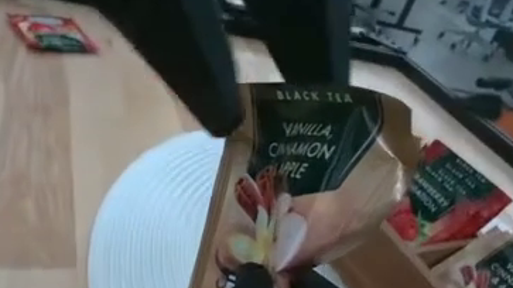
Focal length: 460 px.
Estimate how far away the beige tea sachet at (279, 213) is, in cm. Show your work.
True size ≈ 3.9 cm
Edge pixels: (213, 196), (363, 235)
Apparent size = sqrt((363 - 213)^2 + (235 - 196)^2) = 155 px
Distance = focal length * true size / apparent size = 460 * 3.9 / 155 = 11.6 cm
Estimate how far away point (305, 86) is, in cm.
11.6
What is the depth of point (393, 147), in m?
0.11
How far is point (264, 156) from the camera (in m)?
0.12
